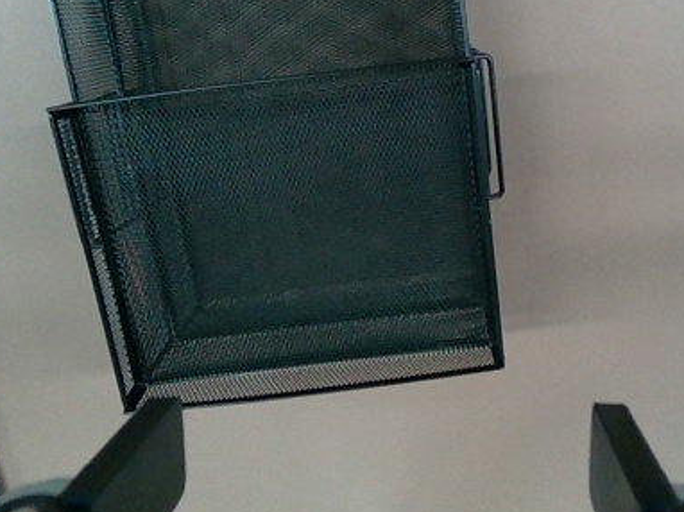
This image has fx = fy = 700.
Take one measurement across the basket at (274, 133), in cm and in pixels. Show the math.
Actual size ≈ 26.0 cm
Edges: (60, 153), (494, 107)
Size in the image = √((494 − 60)² + (153 − 107)²) = 436 px
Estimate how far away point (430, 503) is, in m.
0.64
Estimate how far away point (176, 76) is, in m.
0.54
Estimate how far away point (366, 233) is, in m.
0.57
